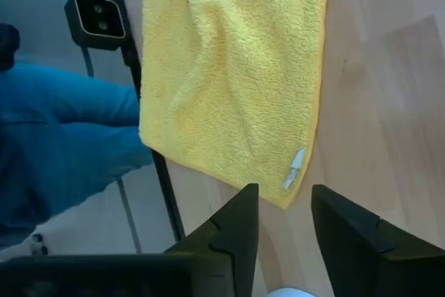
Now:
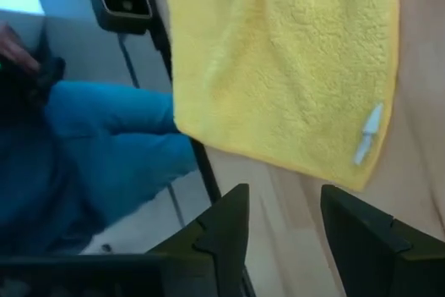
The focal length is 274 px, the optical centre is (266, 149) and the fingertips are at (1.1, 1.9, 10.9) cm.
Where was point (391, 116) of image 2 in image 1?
[310, 158]
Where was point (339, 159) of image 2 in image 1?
[273, 183]
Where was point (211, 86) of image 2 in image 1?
[175, 112]
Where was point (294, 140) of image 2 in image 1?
[240, 165]
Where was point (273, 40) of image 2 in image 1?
[230, 85]
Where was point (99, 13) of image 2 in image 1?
[74, 30]
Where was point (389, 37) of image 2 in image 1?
[313, 102]
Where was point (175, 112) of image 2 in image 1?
[140, 127]
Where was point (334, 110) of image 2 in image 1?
[272, 147]
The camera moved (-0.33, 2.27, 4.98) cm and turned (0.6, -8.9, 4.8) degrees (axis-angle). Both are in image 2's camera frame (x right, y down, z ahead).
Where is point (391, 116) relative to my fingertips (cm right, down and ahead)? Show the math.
In image 1: (310, 158)
Lens distortion: small
Corrected for the turn = (310, 158) rotated by (-0.6, 8.9, -4.8) degrees = (356, 156)
Shift in y = 156 − 116 = 40 px
Pixels from centre = 156 − 149 = 7 px
Depth = (focal length × move down − pixels from centre × move ahead) / shift = (274 × 2.27 − 7 × 4.98) / 40 = (621.98 − 34.86) / 40 = 587.12 / 40 = 14.7 cm
Right of the camera = (x − centre x) × depth / focal length = (391 − 266) × 14.7 / 274 = 6.7 cm
Down from the camera = (y − centre y) × depth / focal length = (116 − 149) × 14.7 / 274 = -1.8 cm
Offset = (right, down, depth) − fingertips = (6.7, -1.8, 14.7) − (1.1, 1.9, 10.9) = (5.6, -3.7, 3.8) cm
If I closed now, would that point be between the fingertips? no
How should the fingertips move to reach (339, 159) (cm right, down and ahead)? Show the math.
In image 1: (273, 183)
Lens distortion: small
Corrected for the turn = (273, 183) rotated by (-0.6, 8.9, -4.8) degrees = (319, 184)
Shift in y = 184 − 159 = 25 px
Pixels from centre = 184 − 149 = 35 px
Depth = (focal length × move down − pixels from centre × move ahead) / shift = (274 × 2.27 − 35 × 4.98) / 25 = (621.98 − 174.3) / 25 = 447.68 / 25 = 17.9 cm
Right of the camera = (x − centre x) × depth / focal length = (339 − 266) × 17.9 / 274 = 4.8 cm
Down from the camera = (y − centre y) × depth / focal length = (159 − 149) × 17.9 / 274 = 0.7 cm
Offset = (right, down, depth) − fingertips = (4.8, 0.7, 17.9) − (1.1, 1.9, 10.9) = (3.7, -1.2, 7.0) cm
If I closed now, would that point be between the fingertips? no
